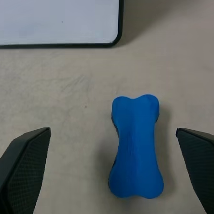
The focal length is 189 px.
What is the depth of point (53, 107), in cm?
15.8
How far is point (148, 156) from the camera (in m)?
0.121
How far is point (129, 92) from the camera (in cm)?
16.3
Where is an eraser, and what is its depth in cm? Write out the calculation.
Position in the image: (135, 145)
Endpoints: (136, 97), (136, 195)
Apparent span = 195 - 97 = 98 px
True span ≈ 6.7 cm
Distance from the camera = focal length × true span / apparent span = 189 × 6.7 / 98 = 12.9 cm
